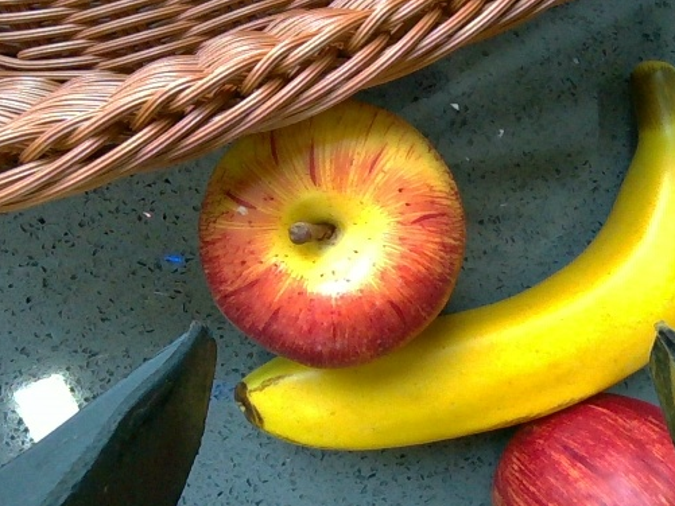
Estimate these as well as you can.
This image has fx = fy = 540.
> Is the wicker basket seen at (130, 35) left or right of the robot hand?
left
> Q: how far are the fingertips from the banana seen at (504, 364) (millimetres)? Number only.
79
> sideways and vertical correction to aim the gripper at the red apple seen at (588, 475) (millimetres)? Number only. Positive means right and down.
[53, 72]
> how far ahead along the gripper direction is the wicker basket seen at (130, 35)
(in millimetres) Number only.
98
> Along the line the hand is pointing, how far ahead of the fingertips does the red apple seen at (588, 475) lie (millimetres)? Number only.
23
